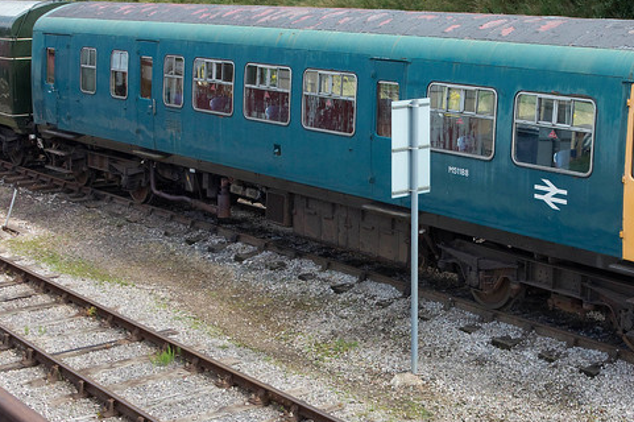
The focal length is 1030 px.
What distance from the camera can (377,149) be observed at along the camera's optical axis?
11.9 m

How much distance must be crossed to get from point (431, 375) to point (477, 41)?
353 centimetres

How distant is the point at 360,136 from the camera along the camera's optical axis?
12.1m

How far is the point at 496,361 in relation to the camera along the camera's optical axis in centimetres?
998

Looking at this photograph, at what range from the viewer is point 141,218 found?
16.5 metres

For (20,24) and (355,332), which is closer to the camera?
(355,332)

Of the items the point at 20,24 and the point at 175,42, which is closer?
the point at 175,42

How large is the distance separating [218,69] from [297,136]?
2031mm

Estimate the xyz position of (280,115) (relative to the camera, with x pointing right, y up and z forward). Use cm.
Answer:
(-47, 123, 1338)

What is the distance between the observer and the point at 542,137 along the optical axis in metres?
9.93

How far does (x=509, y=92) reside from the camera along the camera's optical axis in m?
10.2

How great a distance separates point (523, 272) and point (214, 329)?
11.1 feet

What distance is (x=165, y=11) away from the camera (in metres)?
16.2

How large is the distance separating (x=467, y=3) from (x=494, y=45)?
636 inches

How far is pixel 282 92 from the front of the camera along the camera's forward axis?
524 inches

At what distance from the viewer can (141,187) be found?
17.5 m

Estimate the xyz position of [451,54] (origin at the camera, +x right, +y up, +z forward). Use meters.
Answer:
(1.44, 1.67, 10.92)

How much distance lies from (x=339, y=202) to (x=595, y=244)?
156 inches

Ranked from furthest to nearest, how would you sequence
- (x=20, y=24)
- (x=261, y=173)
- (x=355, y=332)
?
(x=20, y=24), (x=261, y=173), (x=355, y=332)

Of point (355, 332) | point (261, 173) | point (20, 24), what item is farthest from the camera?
point (20, 24)

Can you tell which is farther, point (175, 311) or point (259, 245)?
point (259, 245)

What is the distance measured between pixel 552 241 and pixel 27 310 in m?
5.98

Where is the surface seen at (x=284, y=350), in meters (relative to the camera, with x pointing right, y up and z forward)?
(-0.33, -1.41, 10.62)
